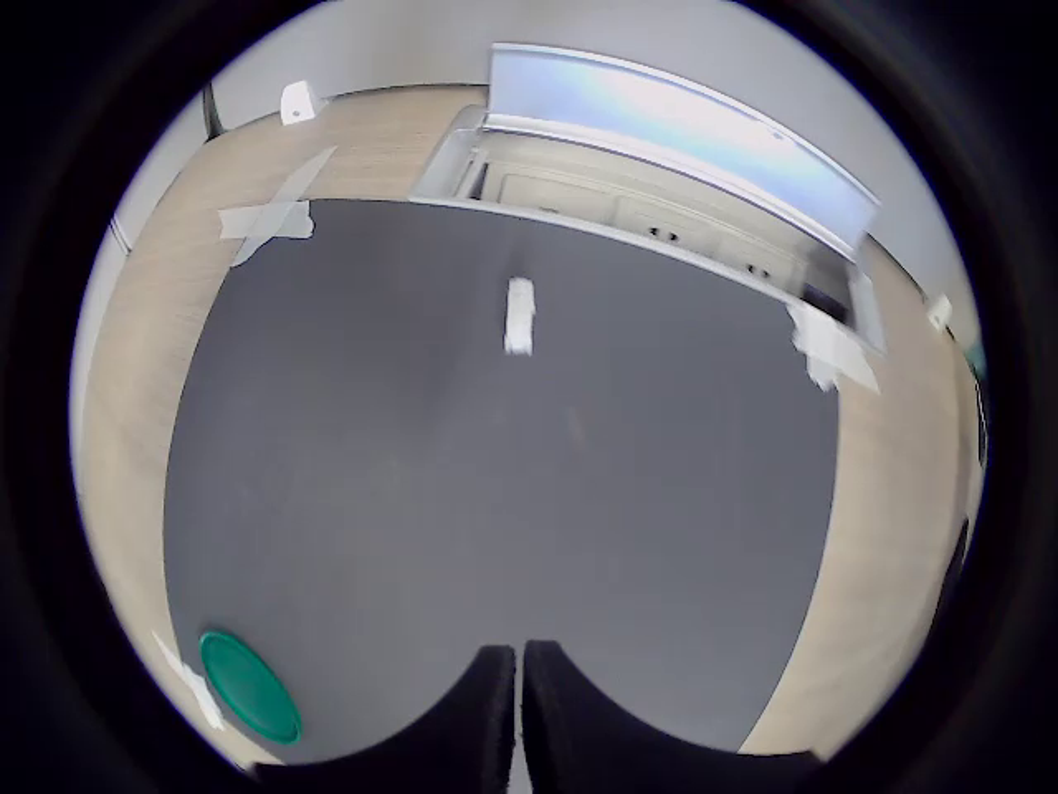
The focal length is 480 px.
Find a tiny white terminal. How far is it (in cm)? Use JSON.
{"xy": [521, 316], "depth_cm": 20.2}
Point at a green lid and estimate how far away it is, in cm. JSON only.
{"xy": [250, 685], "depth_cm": 15.3}
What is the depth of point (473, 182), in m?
0.258
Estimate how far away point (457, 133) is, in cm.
25.9
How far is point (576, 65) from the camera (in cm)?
20.9
